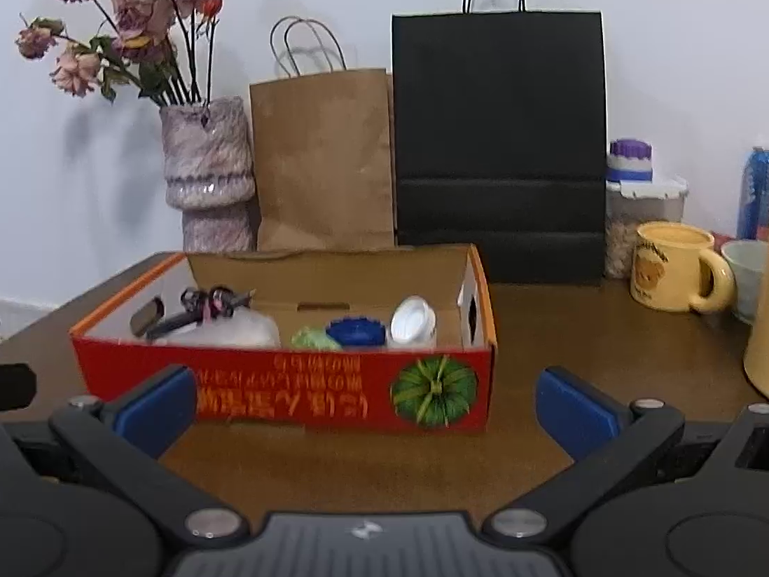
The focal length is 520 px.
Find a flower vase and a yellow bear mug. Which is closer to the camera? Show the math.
Flower vase: at (209, 163), depth ≈ 68.0 cm
Yellow bear mug: at (672, 254), depth ≈ 48.8 cm
Depths: 48.8 < 68.0
Closer: yellow bear mug
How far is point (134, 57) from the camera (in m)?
0.58
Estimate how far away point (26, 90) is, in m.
0.87
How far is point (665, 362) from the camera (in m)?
0.41
